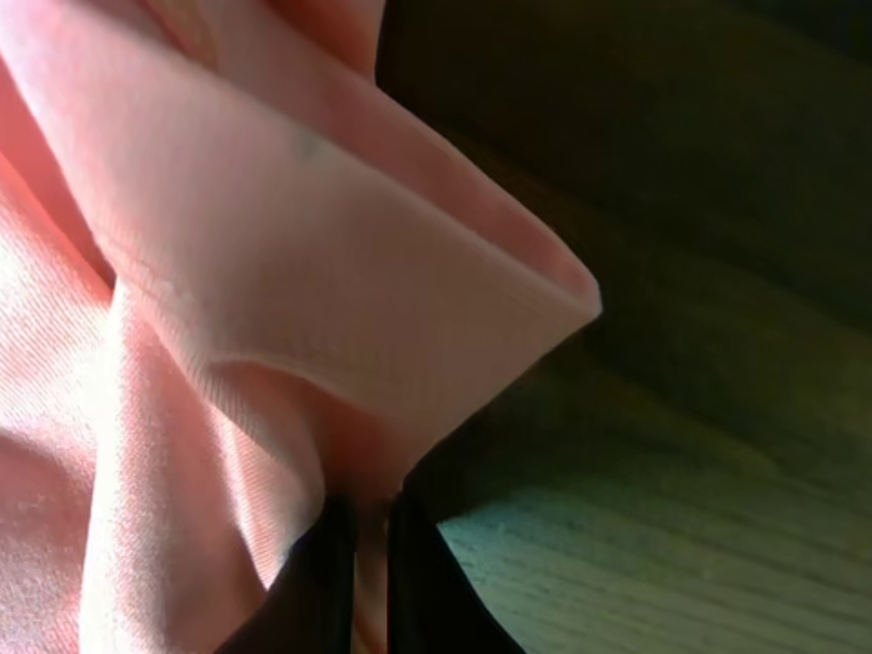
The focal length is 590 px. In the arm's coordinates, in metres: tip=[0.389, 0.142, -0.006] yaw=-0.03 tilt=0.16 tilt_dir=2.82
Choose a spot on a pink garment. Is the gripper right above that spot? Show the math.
Pink garment: at (91, 409)
Spot straight below the gripper: (373, 524)
Error right in the picture ≈ -0.048 m
Error up in the picture ≈ 0.019 m
Picture right, in the arm's axes = (cos(yaw), sin(yaw)) = (cos(-0.03), sin(-0.03)) = (1.000, -0.030)
Picture up, in the arm's axes = (-sin(yaw), cos(yaw)) = (0.030, 1.000)
Move = error right × picture right + error up × picture up = -0.048 × (1.000, -0.030) + 0.019 × (0.030, 1.000) = (-0.047, 0.020) m
Target = tip + move = (0.389, 0.142) + (-0.047, 0.020) = (0.342, 0.162) m
Length of the move = √((-0.047)² + 0.020²) = 0.051 m
Lined up (within 0.02 m)? 0.051 ≥ 0.02, so no
